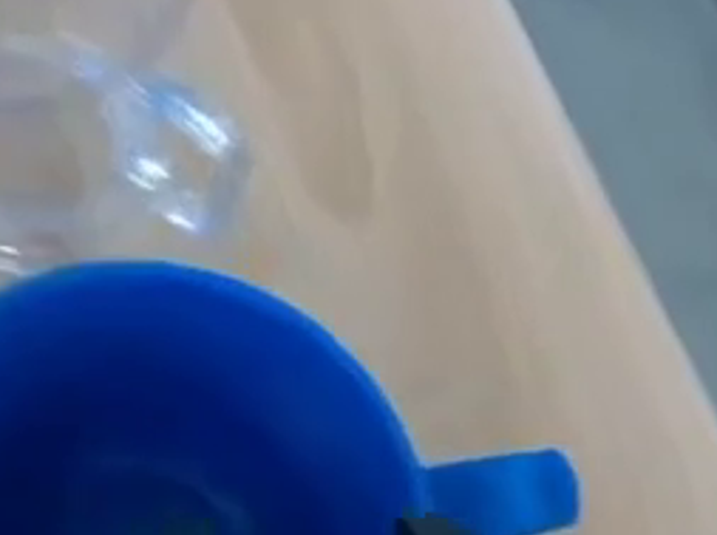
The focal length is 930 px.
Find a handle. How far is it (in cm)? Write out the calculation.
Position in the image: (191, 162)
Edge pixels: (109, 110), (239, 196)
Size in the image = sqrt((239 - 109)^2 + (196 - 110)^2) = 156 px
Actual size ≈ 4.2 cm
Distance = focal length * actual size / size in the image = 930 * 4.2 / 156 = 25.0 cm
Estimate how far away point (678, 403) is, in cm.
24.6
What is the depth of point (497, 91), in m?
0.264
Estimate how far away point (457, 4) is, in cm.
26.9
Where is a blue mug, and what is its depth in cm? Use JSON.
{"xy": [126, 397], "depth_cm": 15.6}
